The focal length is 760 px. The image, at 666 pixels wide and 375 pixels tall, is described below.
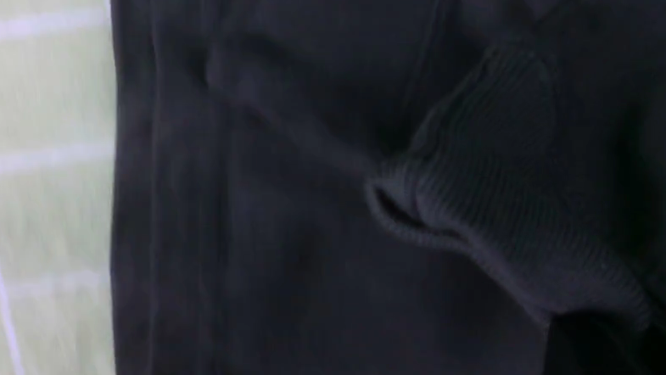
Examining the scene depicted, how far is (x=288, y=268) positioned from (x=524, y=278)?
113mm

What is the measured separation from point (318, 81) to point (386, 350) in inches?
3.31

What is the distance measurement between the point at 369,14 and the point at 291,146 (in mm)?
43

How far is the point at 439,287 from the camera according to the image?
0.233 metres

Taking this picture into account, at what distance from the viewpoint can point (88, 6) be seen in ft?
0.679

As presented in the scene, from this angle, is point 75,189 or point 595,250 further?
point 75,189

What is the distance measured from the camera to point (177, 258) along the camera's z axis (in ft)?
0.722

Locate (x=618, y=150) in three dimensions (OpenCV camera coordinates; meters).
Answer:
(0.085, -0.011, 0.231)

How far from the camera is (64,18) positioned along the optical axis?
207 mm

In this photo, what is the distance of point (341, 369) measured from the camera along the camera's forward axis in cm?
23.3

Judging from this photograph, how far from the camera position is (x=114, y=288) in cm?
22.2

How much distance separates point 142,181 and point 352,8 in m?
0.077

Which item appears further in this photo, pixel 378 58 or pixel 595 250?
pixel 378 58

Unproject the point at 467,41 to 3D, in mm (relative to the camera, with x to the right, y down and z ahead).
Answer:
(39, -42, 220)

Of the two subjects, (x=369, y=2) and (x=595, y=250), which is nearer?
(x=595, y=250)

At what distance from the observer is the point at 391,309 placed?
0.232m

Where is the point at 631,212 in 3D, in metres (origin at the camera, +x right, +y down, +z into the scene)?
(0.090, 0.008, 0.233)

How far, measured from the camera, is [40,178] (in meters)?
0.214

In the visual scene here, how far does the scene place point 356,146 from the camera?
219mm

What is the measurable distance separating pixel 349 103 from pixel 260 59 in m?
0.028

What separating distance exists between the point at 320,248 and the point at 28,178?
0.278 feet
